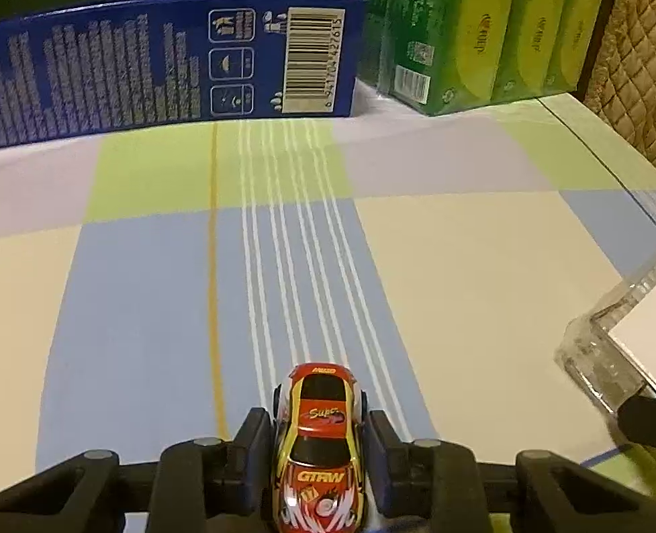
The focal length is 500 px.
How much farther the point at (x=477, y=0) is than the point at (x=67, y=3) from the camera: eight centimetres.
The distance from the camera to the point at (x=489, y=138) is thirty-five centimetres.
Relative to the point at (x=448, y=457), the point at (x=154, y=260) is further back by thirteen centimetres.
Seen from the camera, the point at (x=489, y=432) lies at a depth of eighteen centimetres.
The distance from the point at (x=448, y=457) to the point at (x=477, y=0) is thirty-three centimetres.
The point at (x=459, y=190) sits twenty-nine centimetres from the camera.
